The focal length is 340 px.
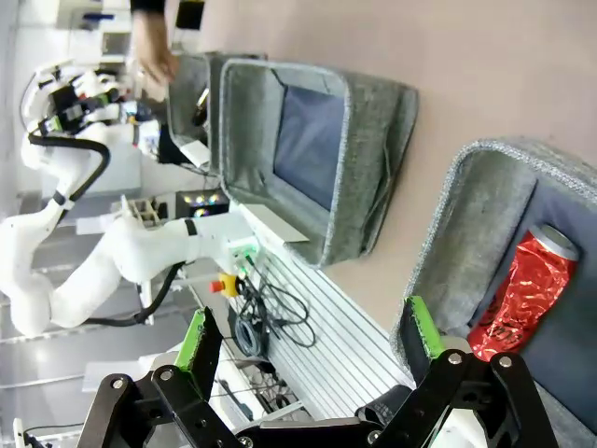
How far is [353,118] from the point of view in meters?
0.301

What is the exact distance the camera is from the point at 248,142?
565 mm

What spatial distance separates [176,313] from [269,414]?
323.9 cm

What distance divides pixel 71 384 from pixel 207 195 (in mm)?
2461

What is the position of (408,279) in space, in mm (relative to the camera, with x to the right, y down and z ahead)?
(131, 59, 391)

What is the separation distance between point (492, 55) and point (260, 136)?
395mm

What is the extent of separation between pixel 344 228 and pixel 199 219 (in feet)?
2.000

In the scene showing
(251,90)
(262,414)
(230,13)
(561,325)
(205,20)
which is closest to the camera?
(561,325)

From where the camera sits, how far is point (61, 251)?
12.840 feet

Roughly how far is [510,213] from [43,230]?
0.871 meters

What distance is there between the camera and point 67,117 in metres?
0.498

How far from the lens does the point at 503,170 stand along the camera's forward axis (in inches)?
9.64

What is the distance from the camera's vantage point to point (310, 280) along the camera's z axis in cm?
78.7

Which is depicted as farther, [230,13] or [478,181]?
[230,13]

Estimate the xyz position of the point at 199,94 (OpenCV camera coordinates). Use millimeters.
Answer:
(-241, -329, 762)

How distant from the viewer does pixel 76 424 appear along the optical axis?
2.415 m

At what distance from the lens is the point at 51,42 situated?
11.859 ft

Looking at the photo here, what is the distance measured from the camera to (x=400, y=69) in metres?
0.352

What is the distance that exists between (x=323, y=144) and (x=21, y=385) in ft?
12.734

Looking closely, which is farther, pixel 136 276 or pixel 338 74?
pixel 136 276

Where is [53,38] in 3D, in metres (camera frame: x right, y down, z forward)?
(-3.717, -2.908, 3.611)

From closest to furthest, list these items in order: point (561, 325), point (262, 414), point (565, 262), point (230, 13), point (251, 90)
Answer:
point (565, 262), point (561, 325), point (251, 90), point (230, 13), point (262, 414)

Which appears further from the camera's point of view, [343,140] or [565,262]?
[343,140]
